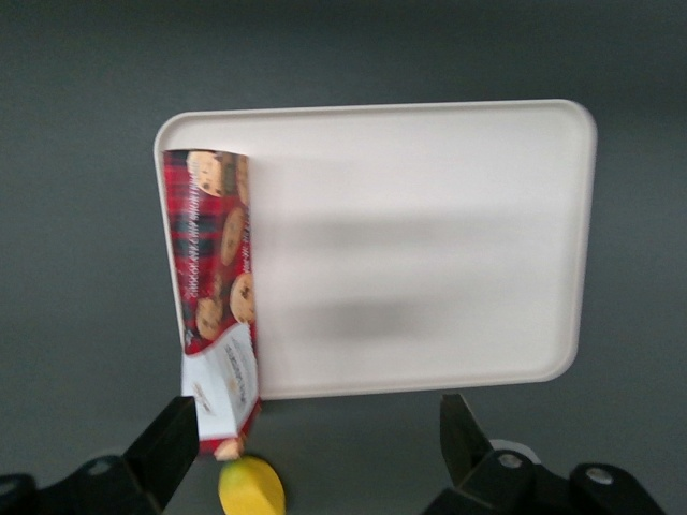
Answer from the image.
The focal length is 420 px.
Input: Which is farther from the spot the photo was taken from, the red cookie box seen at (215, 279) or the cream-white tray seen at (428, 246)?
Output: the cream-white tray
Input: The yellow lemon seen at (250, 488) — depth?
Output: about 40.2 cm
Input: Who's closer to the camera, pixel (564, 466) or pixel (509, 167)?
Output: pixel (509, 167)
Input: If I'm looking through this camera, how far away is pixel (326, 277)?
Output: about 38.5 cm
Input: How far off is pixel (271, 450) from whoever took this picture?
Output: about 42.4 cm
